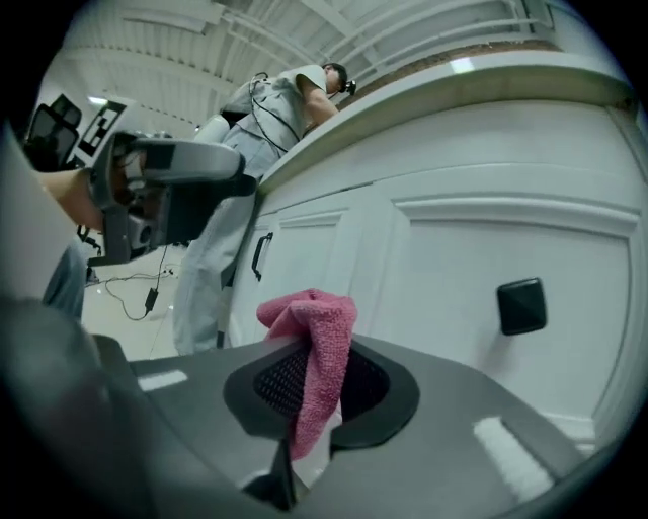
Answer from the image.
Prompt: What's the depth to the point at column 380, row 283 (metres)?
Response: 0.136 metres

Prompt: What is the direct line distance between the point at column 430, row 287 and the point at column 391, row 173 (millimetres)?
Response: 128 millimetres

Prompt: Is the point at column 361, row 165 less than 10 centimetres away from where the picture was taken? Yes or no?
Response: no

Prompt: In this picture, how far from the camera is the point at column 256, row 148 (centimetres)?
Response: 48.8 centimetres

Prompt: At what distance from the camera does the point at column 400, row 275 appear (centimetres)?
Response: 12.4 centimetres

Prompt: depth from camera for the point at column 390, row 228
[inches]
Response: 5.5 inches

